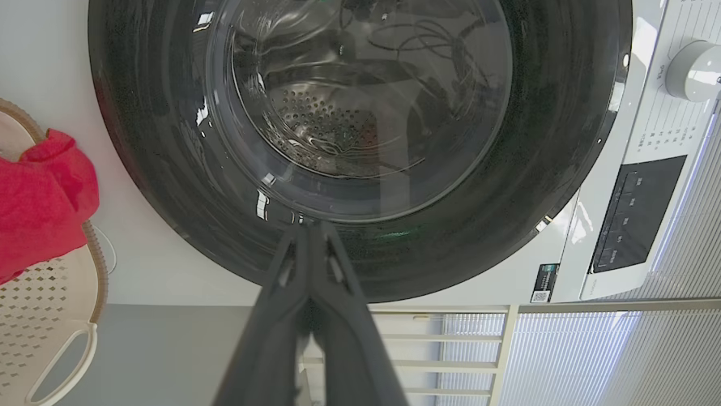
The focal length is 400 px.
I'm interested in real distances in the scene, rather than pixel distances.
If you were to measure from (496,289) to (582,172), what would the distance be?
18.5cm

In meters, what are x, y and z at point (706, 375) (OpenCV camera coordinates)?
(1.481, 0.740, 1.853)

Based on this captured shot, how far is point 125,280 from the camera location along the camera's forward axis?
1.605ft

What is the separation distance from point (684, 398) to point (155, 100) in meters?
2.489

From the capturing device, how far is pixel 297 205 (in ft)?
1.409

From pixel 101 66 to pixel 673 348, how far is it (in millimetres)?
2211

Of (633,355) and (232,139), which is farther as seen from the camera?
(633,355)

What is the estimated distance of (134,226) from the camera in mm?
439

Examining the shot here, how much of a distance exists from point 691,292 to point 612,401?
2.205 feet

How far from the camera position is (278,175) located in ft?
1.401

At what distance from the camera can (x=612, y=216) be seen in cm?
44.7

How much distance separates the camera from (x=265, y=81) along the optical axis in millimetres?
377

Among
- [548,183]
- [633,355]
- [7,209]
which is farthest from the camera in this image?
[633,355]

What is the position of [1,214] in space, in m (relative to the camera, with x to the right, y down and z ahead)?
(-0.284, 0.011, 0.284)

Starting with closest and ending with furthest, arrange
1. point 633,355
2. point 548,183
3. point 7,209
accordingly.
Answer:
point 7,209 → point 548,183 → point 633,355

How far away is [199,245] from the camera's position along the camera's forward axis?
402 millimetres

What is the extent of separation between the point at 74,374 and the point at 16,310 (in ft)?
0.388

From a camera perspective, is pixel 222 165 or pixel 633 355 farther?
pixel 633 355

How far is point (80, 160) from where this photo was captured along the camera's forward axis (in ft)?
1.208

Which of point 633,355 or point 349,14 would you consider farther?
point 633,355

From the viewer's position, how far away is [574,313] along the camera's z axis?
165.6 cm

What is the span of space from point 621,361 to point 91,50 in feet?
7.070

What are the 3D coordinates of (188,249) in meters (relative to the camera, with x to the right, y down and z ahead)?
(-0.202, 0.055, 0.457)
